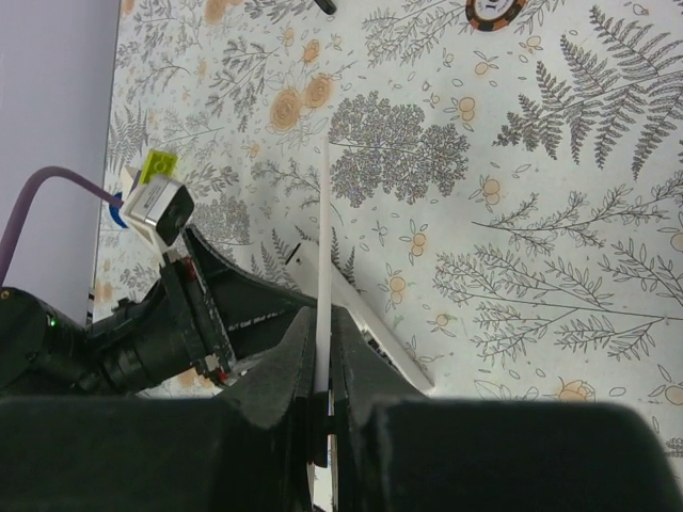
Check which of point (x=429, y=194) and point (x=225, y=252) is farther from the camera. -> Point (x=225, y=252)
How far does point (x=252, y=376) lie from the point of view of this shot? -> 8.9 centimetres
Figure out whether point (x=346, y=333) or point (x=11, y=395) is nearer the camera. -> Point (x=346, y=333)
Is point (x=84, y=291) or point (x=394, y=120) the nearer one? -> Point (x=394, y=120)
